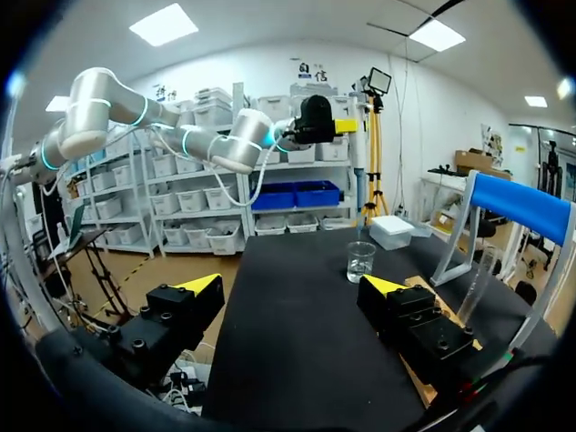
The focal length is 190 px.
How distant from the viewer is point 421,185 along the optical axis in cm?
216.1

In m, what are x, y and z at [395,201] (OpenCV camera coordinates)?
(1.523, -0.198, 2.420)

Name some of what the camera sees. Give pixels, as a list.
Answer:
- tube (475, 285)
- beaker (361, 262)

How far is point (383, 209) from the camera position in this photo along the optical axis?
7.892ft

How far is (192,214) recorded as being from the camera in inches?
72.36

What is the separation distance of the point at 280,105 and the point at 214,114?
642mm

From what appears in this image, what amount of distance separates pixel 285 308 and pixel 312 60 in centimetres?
262.4

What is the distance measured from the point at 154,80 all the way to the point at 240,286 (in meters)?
3.132

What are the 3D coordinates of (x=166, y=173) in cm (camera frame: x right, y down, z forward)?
(-132.3, -45.3, 175.6)

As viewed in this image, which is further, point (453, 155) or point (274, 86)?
point (453, 155)

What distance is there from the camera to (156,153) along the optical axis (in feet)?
6.495

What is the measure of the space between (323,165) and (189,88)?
203.0 cm

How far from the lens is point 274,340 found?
11.09 inches

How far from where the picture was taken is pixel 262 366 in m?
0.231

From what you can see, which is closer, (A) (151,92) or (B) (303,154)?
(B) (303,154)

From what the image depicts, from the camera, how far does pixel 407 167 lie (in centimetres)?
229.5

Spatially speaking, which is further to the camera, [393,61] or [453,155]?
[453,155]

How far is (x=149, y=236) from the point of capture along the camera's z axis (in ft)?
6.586
